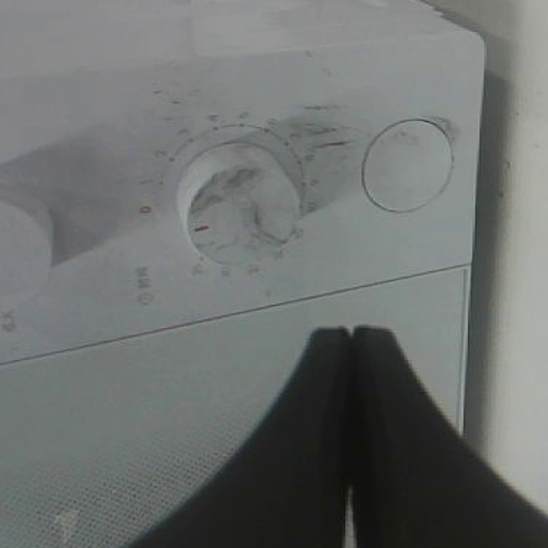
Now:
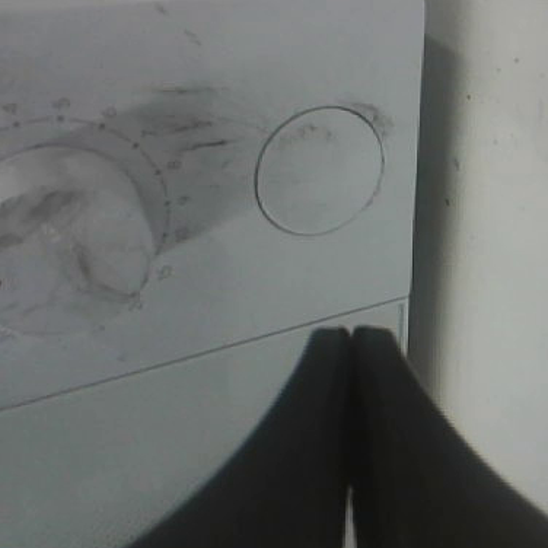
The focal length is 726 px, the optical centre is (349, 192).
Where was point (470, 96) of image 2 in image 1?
[517, 114]
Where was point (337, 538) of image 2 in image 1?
on the gripper
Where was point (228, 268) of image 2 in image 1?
[341, 234]
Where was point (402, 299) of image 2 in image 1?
[466, 265]
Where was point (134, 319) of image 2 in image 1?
[277, 267]
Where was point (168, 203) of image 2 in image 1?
[304, 184]
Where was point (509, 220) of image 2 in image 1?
[546, 203]
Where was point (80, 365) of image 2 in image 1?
[241, 297]
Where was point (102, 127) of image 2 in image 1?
[267, 131]
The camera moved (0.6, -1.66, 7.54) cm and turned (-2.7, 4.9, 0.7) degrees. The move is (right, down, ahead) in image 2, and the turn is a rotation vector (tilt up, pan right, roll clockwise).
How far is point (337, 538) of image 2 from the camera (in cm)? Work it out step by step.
Same point in image 1: it moves with the camera, so can't triangulate
Depth by eye: about 6.4 cm
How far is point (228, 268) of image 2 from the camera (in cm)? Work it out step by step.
Same point in image 1: (341, 234)
Lens distortion: small
Corrected for the turn = (341, 234) rotated by (2.7, -4.9, -0.7) degrees = (279, 200)
Disparity in y = 200 - 268 = -68 px
Pixels from centre = 200 - 192 = 8 px
Depth = (focal length * move down - pixels from centre * move ahead) / disparity = (726 * (-1.66) - 8 * 7.54) / (-68) = (-1205.16 - 60.32) / (-68) = -1265.48 / (-68) = 18.6 cm
